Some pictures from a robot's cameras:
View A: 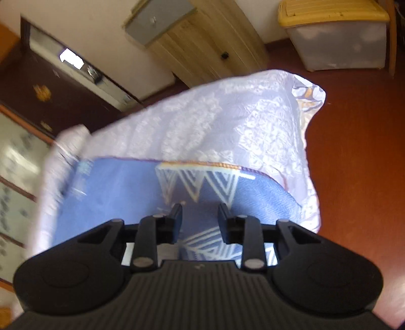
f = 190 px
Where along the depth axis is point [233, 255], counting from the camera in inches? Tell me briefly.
Around 5.8 inches.

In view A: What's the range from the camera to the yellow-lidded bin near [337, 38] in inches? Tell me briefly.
Estimated at 20.3 inches.

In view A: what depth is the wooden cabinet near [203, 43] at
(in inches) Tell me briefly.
It's 29.4 inches away.

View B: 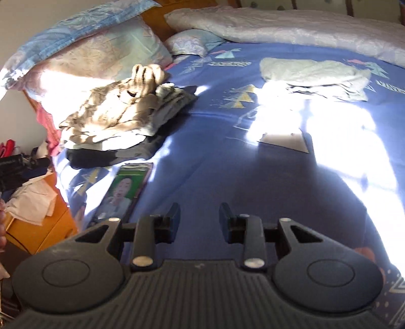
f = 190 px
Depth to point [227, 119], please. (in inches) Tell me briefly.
Looks like 15.4 inches.

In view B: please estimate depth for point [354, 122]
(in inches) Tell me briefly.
Somewhere near 10.8 inches.

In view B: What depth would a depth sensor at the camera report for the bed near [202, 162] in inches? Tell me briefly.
I'd estimate 12.8 inches.

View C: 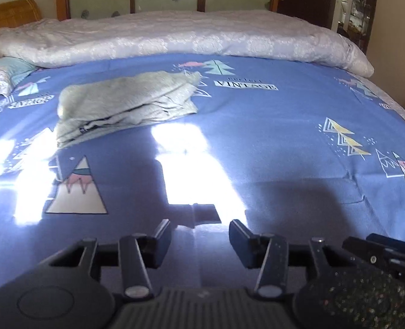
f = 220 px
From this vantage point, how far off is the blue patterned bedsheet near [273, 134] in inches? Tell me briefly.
About 15.6 inches from the camera.

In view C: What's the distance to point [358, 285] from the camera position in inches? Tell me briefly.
Close to 2.0 inches.

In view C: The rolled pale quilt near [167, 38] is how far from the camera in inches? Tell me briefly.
Roughly 28.8 inches from the viewpoint.

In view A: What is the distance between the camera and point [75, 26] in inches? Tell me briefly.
Close to 44.7 inches.

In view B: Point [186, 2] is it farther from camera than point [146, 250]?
yes

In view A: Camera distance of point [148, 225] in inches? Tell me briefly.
Looks like 3.3 inches.

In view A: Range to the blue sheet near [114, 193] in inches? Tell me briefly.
Around 13.8 inches.

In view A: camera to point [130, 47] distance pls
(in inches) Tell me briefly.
Maybe 53.2 inches.

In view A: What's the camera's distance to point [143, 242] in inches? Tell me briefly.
The depth is 2.8 inches.

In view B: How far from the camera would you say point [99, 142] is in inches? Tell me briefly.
The camera is 15.0 inches from point [99, 142].

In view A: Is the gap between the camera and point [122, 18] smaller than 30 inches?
no

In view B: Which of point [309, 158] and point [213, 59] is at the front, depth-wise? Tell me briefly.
Point [309, 158] is in front.

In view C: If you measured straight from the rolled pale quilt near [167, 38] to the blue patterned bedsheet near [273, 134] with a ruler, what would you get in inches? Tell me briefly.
Roughly 23.3 inches.

